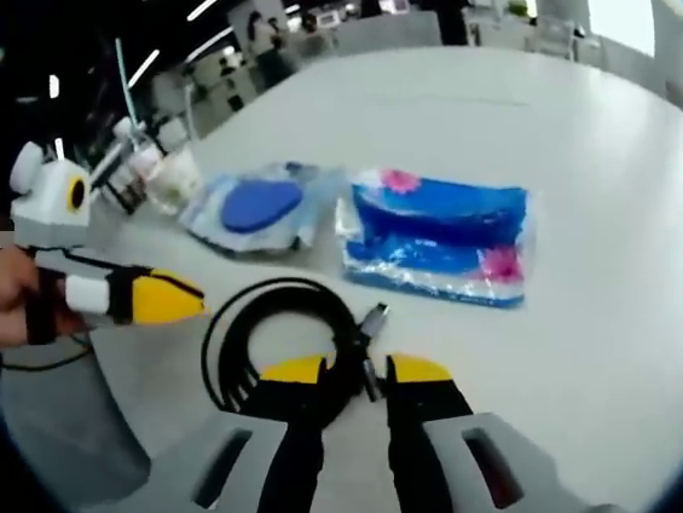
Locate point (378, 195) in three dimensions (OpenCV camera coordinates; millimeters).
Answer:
(27, -44, 182)

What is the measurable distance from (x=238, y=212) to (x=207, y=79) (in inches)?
177.32

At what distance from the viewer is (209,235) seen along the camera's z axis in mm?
249

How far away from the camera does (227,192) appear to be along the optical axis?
0.295 meters

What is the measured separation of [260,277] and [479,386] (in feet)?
0.579

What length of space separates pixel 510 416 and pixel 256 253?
22.8 cm

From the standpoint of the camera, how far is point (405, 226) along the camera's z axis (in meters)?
0.170

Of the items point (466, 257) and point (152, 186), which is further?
point (152, 186)

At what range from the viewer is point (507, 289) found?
13.5cm

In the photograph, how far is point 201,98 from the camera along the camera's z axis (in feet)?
10.562

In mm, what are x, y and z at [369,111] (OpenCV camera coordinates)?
(42, -222, 348)

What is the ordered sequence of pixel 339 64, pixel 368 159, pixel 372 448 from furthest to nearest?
pixel 339 64
pixel 368 159
pixel 372 448

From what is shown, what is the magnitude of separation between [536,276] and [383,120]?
0.281 metres

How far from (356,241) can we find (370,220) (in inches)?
0.72

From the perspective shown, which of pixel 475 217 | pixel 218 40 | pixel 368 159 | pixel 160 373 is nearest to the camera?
pixel 475 217

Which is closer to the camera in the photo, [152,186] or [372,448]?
[372,448]

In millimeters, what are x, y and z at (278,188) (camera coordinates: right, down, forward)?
(-67, -72, 261)

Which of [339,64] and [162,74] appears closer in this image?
[339,64]

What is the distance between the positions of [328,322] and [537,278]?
0.464ft

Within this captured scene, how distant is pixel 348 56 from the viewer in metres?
0.819

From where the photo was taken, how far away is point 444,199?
192 millimetres

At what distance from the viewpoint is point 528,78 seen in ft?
1.073

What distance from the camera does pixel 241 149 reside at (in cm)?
41.1
